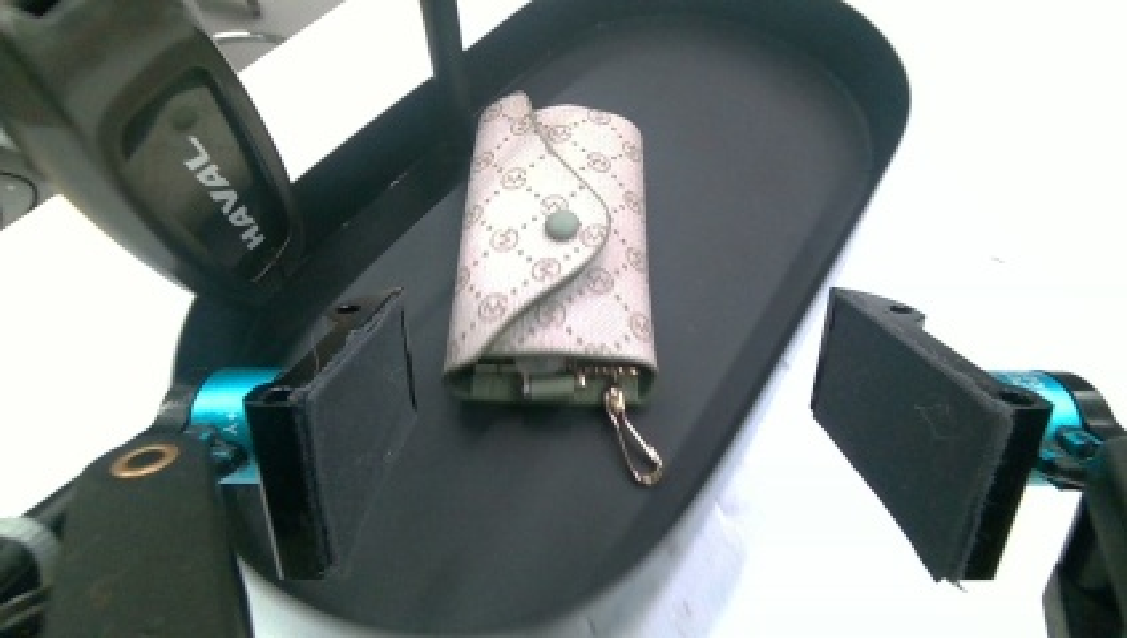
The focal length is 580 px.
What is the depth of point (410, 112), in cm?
20.5
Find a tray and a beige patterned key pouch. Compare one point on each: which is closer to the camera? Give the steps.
Tray: pixel (756, 86), depth ≈ 25.9 cm
Beige patterned key pouch: pixel (548, 344), depth ≈ 15.8 cm
Comparison: 15.8 < 25.9
Closer to the camera: beige patterned key pouch
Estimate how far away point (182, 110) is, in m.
0.116
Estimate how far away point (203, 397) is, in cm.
7.8
